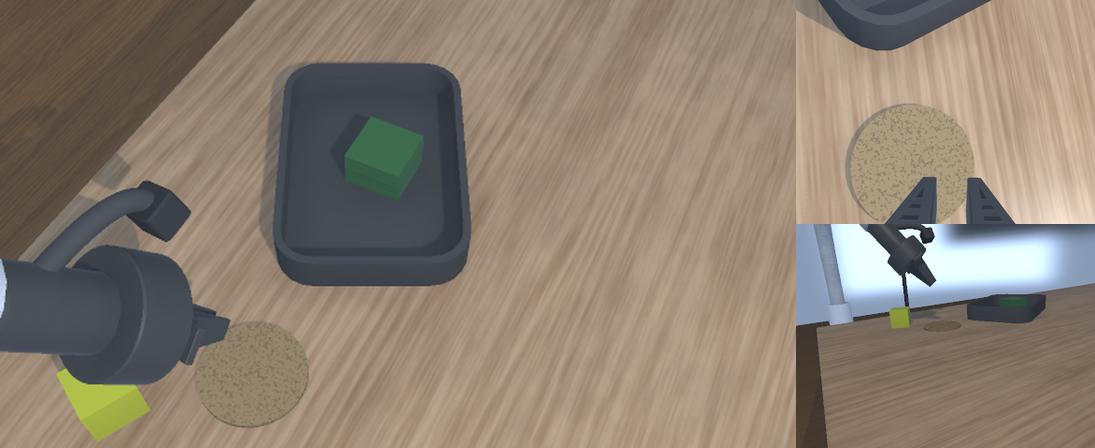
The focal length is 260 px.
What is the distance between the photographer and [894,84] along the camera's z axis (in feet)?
0.635

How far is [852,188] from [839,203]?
0.012m

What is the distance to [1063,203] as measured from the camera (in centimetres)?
21.1

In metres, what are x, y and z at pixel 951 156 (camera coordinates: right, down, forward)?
(0.005, 0.033, 0.189)

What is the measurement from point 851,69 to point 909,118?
0.054m

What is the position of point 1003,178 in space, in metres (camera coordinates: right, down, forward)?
(0.046, 0.053, 0.201)

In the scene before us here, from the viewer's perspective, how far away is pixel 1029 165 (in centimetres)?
21.0

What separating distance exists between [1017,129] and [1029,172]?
0.037m

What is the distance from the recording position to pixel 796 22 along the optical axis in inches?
7.25

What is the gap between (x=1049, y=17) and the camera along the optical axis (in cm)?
25.2

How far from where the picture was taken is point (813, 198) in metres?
0.163

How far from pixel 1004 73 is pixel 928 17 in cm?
8.2

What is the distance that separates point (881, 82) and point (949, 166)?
7.9 cm

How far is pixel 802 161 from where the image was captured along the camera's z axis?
0.166 metres

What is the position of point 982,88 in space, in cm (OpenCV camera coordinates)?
(3.0, -1.9, 21.3)

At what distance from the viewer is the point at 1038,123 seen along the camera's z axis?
222 millimetres

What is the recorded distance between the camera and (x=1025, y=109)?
221 mm

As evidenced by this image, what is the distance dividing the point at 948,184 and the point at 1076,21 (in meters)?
0.210
